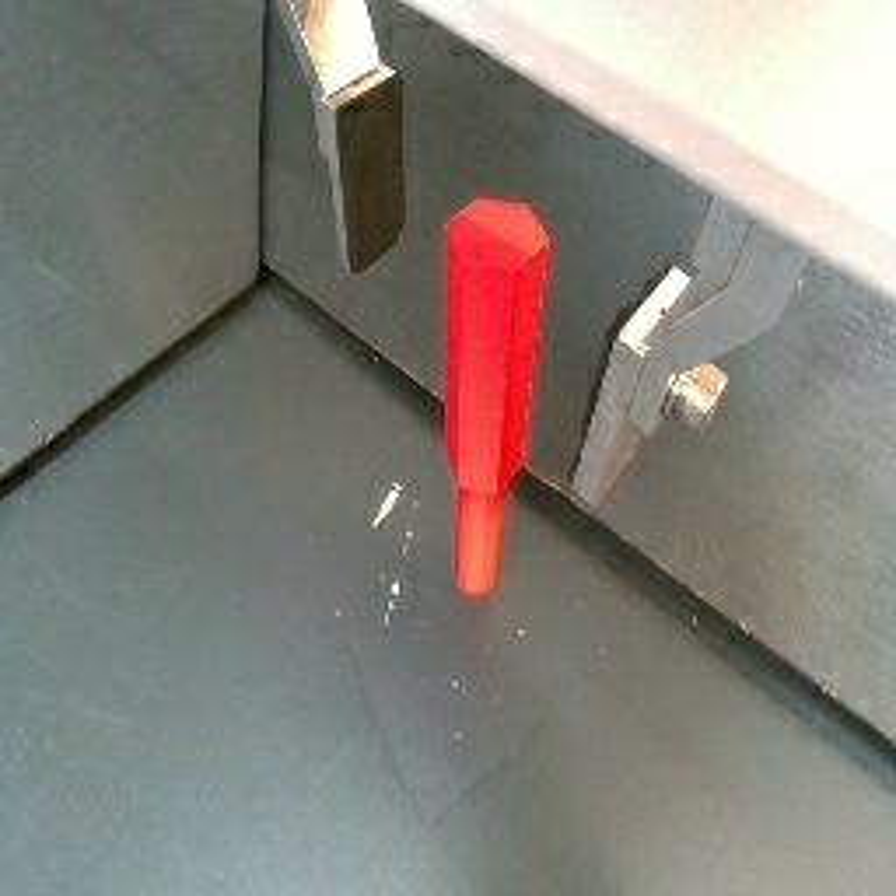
1. How wide is the red peg, so I know how far to open the claw?
2.2 cm
2. Can you tell how far the red peg is from the camera?
[a] 7.7 cm
[b] 22.1 cm
[c] 4.6 cm
[d] 13.1 cm
[d]
